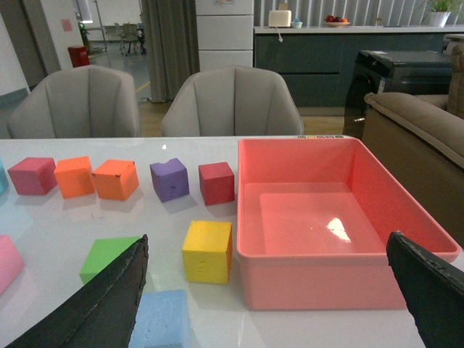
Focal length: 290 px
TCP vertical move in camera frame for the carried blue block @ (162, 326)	Down.
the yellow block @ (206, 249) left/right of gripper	Left.
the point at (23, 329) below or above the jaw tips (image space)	Below.
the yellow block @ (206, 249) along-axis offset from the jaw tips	7.9 in.
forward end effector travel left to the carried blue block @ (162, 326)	3.8 in.
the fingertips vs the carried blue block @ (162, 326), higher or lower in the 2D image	Higher.
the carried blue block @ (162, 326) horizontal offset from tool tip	Left by 3.1 in.
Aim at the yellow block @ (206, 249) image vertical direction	Down.
